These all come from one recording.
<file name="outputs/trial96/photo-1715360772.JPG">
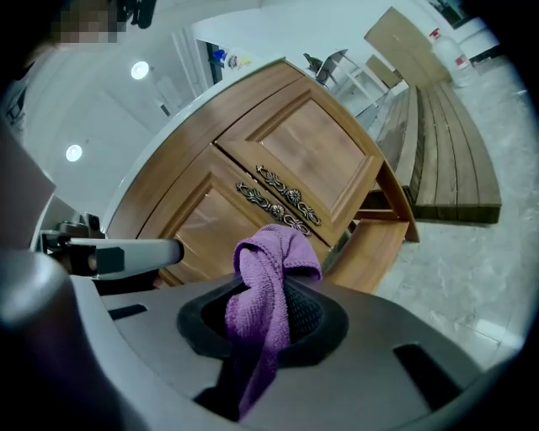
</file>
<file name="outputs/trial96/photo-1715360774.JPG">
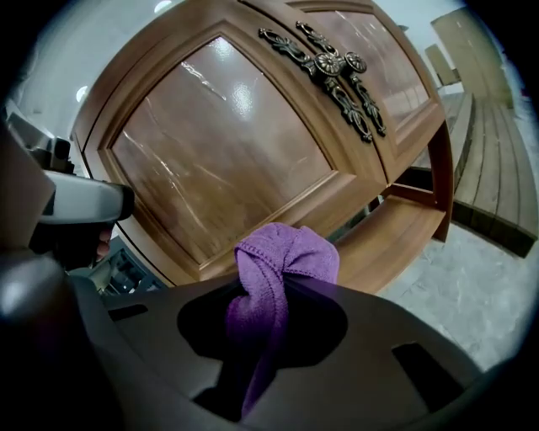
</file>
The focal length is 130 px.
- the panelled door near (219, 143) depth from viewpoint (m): 0.094
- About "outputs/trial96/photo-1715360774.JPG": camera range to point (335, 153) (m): 0.098
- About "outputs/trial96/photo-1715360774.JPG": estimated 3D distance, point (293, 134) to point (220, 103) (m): 0.067
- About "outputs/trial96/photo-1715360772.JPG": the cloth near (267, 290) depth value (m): 0.078
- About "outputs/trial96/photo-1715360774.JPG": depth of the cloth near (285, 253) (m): 0.094
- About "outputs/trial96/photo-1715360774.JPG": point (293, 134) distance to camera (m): 0.095
